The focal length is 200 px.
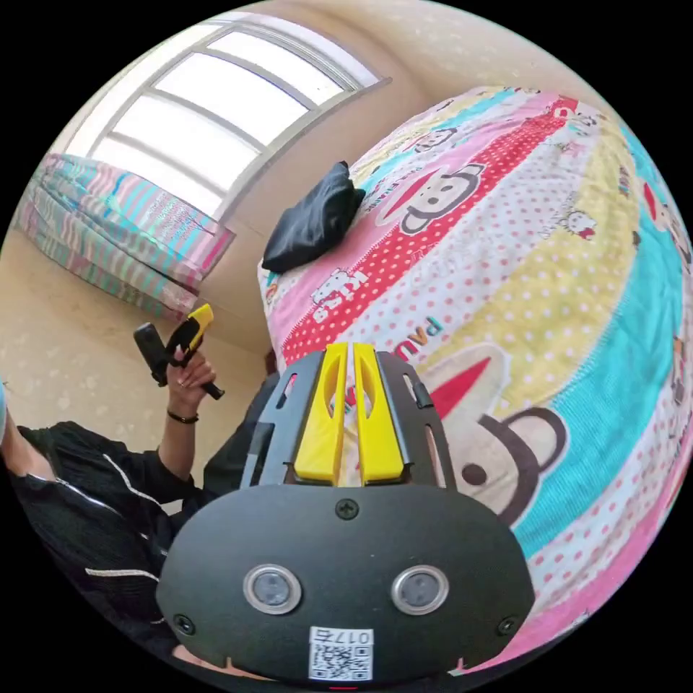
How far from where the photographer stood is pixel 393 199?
34.6 cm

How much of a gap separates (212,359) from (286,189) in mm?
1197

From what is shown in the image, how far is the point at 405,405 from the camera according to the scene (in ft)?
0.26

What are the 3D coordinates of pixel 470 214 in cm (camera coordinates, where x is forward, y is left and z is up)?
(21.3, -17.3, 19.5)

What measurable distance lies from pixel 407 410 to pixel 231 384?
1440 mm

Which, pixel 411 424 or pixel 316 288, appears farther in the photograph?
pixel 316 288

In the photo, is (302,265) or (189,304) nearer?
(302,265)

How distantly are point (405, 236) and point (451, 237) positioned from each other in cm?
8.4

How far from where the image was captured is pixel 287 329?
38.7 centimetres

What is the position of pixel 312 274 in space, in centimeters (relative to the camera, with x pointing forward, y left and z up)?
(41.9, 7.7, 17.3)

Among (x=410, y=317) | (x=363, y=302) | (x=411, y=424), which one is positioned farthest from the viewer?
(x=363, y=302)

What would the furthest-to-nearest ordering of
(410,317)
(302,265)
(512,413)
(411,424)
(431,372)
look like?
(302,265)
(410,317)
(431,372)
(512,413)
(411,424)

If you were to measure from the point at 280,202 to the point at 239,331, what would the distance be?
0.95 m

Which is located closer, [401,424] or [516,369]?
[401,424]

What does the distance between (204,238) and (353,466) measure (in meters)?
1.27

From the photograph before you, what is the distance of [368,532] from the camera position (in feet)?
0.13

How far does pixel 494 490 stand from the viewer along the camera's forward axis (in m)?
0.12

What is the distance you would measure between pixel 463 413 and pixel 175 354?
419 millimetres

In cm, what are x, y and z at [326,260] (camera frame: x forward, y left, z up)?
(40.8, 4.5, 20.0)

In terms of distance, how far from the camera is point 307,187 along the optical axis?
0.92 m

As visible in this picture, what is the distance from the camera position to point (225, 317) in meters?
1.27

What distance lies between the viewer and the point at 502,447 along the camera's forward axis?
4.90 inches

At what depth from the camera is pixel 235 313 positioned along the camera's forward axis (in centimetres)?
129.1
